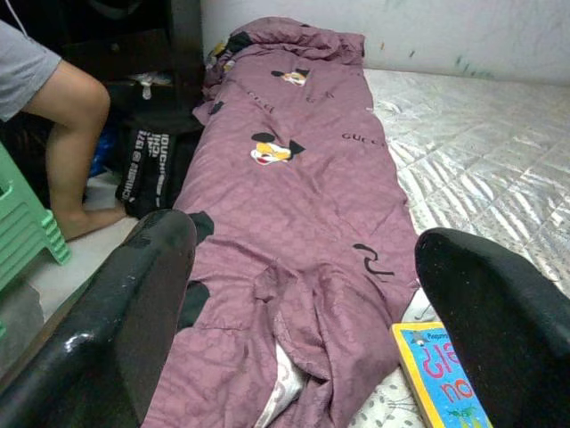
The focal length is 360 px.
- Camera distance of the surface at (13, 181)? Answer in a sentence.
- The surface at (13, 181) appears at a camera distance of 792mm.
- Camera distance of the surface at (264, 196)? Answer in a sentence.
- The surface at (264, 196) appears at a camera distance of 615mm.
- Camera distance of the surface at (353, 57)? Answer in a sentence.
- The surface at (353, 57) appears at a camera distance of 1195mm.
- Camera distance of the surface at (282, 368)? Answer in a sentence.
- The surface at (282, 368) appears at a camera distance of 335mm.
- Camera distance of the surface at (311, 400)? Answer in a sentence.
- The surface at (311, 400) appears at a camera distance of 315mm.
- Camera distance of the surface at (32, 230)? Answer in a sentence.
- The surface at (32, 230) appears at a camera distance of 847mm.
